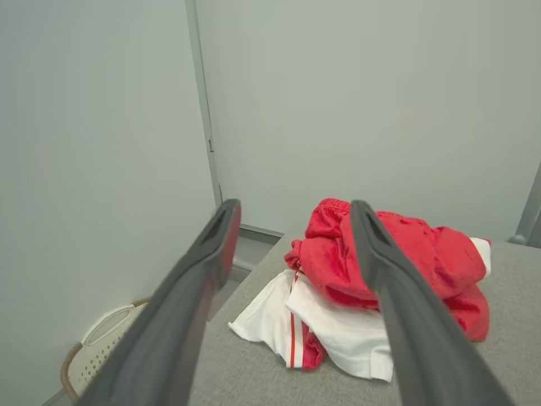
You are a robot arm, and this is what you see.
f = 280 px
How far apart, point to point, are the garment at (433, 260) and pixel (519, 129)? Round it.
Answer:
The distance is about 0.56 meters.
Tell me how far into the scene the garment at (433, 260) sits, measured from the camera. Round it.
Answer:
0.26 meters or so.
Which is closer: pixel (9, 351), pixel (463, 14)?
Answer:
Pixel (9, 351) is closer.
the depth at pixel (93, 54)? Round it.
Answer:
It's roughly 0.47 meters from the lens.
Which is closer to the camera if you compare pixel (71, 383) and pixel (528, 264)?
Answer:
The nearer one is pixel (528, 264).
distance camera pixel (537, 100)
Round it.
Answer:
The camera is 0.54 meters from pixel (537, 100).
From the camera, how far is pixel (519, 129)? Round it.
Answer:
It's roughly 0.57 meters from the lens.
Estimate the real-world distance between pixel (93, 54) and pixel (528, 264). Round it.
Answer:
It's about 0.77 meters.
